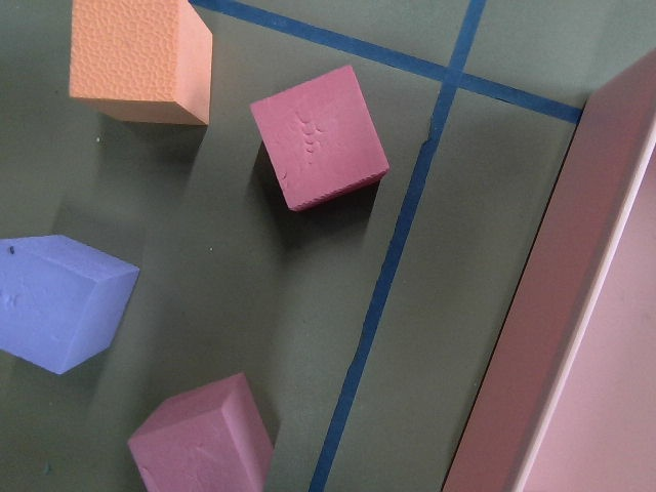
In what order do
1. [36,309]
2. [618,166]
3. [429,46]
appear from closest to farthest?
1. [618,166]
2. [36,309]
3. [429,46]

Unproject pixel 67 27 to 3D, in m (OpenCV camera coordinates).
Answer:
(-0.176, -0.146, 0.318)

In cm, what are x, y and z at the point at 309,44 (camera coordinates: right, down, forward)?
(-1.3, -13.2, 31.3)

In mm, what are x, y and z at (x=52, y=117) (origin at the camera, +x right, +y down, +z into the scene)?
(-188, -87, 322)

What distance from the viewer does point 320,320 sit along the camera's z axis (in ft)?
1.064

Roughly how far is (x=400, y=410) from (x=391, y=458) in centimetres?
3.5

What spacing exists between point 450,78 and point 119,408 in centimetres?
32.0

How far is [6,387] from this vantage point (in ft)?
1.099

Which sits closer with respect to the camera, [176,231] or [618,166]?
[618,166]

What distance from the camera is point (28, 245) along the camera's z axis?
0.275 meters

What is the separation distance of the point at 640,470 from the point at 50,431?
41.1 cm

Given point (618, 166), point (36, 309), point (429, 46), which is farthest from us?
point (429, 46)

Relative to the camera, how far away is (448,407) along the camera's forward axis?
1.065 feet

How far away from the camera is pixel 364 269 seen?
12.64 inches

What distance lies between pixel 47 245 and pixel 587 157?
12.90 inches

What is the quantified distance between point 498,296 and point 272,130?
0.185m

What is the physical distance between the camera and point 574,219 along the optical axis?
26.4 centimetres

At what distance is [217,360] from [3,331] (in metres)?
0.127

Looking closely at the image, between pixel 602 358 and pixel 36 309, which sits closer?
pixel 36 309

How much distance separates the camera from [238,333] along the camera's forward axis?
32.7cm

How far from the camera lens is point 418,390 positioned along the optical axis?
325 mm

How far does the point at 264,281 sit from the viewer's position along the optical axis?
1.063 feet

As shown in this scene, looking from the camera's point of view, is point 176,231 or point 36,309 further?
point 176,231
